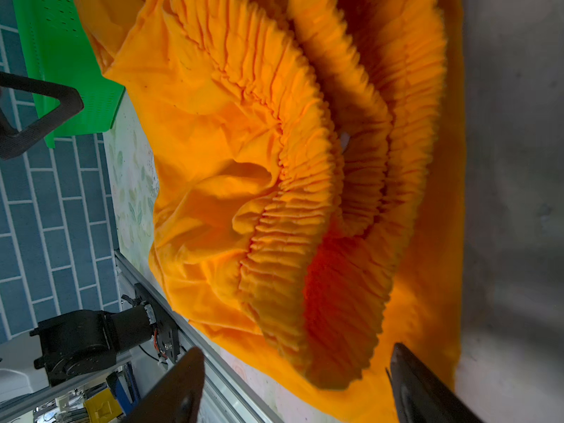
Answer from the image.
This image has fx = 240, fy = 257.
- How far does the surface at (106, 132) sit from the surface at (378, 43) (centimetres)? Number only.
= 61.9
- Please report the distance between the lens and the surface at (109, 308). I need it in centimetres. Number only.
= 66.8
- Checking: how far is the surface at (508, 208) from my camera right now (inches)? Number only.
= 3.4
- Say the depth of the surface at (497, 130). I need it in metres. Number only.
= 0.088
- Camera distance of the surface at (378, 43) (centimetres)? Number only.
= 9.1
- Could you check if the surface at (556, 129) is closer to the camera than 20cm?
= Yep.
